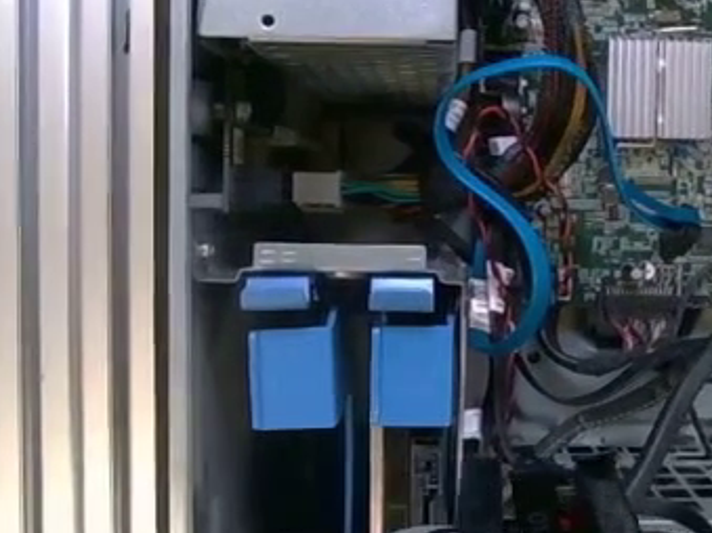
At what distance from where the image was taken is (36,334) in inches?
14.84

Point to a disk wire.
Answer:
[547,525]

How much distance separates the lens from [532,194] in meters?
0.294

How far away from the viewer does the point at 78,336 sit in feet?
1.233

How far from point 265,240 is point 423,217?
75 millimetres

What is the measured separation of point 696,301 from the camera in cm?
34.0

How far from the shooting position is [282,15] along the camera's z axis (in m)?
0.203

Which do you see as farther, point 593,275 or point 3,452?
point 3,452

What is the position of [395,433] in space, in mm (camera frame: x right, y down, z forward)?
(11, 44, 222)

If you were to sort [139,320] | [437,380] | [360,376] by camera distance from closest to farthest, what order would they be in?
[437,380] → [360,376] → [139,320]

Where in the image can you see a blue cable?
(503,206)

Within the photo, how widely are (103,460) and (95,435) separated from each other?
0.012 m

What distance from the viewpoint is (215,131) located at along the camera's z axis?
9.12 inches

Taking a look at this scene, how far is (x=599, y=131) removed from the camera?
32.0cm

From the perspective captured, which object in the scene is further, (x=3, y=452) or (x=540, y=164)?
(x=3, y=452)

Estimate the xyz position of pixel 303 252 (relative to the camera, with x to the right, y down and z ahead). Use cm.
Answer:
(-1.3, -0.4, 21.8)

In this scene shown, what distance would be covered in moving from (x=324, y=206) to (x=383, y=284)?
2.41 inches

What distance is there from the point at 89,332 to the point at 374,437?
192 mm

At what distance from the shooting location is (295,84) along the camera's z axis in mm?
265
